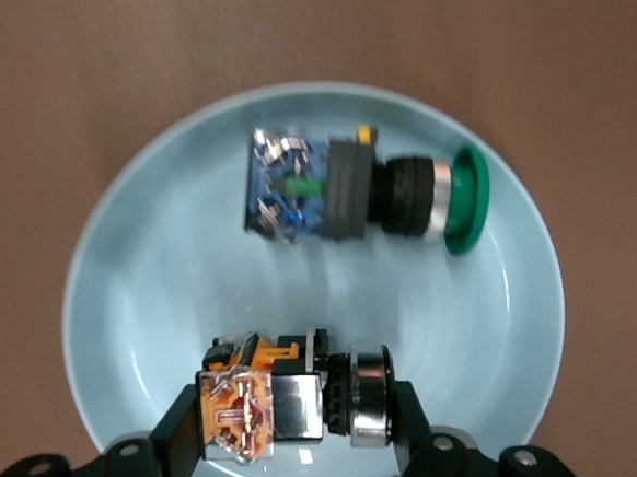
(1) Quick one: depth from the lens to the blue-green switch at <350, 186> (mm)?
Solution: 136 mm
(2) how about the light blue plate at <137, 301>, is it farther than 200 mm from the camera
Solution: nope
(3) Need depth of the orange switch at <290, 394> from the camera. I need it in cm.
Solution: 14.2 cm
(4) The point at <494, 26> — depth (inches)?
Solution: 6.3 in
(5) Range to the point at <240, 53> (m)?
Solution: 0.159 m
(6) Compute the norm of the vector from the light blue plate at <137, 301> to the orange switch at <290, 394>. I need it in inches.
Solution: 2.9 in
